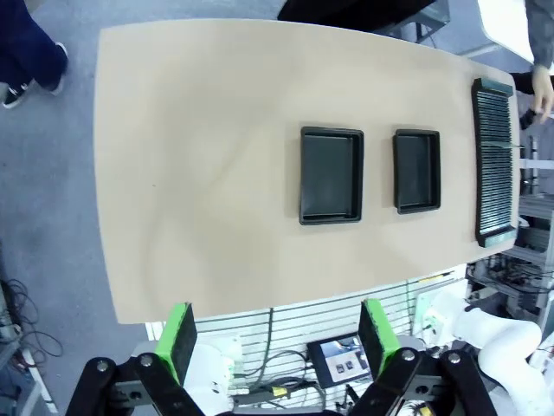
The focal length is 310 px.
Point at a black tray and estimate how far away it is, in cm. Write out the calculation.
Location: (331, 151)
Opposite edges: (330, 222), (332, 129)
Span in the image = √((332 - 330)² + (222 - 129)²) = 93 px
Real span ≈ 18.8 cm
Depth = focal length · real span / span in the image = 310 · 18.8 / 93 = 62.7 cm
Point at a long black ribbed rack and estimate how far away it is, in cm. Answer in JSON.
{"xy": [489, 94], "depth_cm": 70.9}
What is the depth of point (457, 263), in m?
0.787
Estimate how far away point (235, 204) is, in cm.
58.9
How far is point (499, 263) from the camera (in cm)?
177.7
